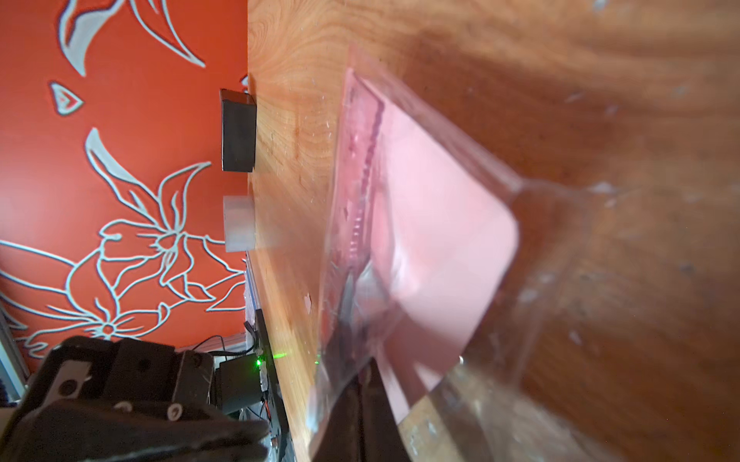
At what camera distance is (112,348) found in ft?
0.42

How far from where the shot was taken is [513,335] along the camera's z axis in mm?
65

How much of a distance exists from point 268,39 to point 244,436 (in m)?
0.34

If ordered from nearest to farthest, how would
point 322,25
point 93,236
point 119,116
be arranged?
1. point 322,25
2. point 119,116
3. point 93,236

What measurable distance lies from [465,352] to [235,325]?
2.461ft

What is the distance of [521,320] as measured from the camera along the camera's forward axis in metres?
0.06

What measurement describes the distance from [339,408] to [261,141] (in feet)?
1.14

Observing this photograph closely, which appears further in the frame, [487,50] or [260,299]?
[260,299]

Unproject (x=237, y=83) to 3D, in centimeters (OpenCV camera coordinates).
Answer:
(-23.0, -24.5, 48.2)

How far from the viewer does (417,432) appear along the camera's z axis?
0.10 meters

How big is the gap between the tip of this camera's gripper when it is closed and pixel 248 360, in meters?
0.34

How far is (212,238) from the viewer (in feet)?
1.89

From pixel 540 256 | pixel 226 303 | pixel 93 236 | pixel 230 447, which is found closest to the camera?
pixel 540 256

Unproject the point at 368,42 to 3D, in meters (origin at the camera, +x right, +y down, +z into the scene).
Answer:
(0.003, -0.074, 0.113)

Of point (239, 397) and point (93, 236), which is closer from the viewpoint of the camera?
point (239, 397)

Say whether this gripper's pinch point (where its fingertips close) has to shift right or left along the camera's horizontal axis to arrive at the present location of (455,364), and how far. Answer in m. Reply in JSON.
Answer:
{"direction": "right", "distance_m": 0.029}

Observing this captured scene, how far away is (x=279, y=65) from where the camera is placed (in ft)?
0.83

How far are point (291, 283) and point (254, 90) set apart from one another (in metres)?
0.29

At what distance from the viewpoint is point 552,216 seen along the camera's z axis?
0.06 metres

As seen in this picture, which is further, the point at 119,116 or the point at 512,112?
the point at 119,116

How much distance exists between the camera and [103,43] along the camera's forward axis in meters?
0.39

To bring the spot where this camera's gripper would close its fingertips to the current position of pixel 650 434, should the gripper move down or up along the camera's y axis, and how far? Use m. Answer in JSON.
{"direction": "up", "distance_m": 0.017}

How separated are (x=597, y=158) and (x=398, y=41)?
76 millimetres

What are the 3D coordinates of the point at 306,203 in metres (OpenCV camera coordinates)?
(-0.043, -0.016, 0.203)

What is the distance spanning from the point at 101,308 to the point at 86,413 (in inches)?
24.97

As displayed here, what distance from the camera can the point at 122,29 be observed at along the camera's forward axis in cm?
39.1

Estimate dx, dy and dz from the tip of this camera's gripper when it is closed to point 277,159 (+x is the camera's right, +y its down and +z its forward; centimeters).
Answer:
(-9.2, -11.7, 18.5)
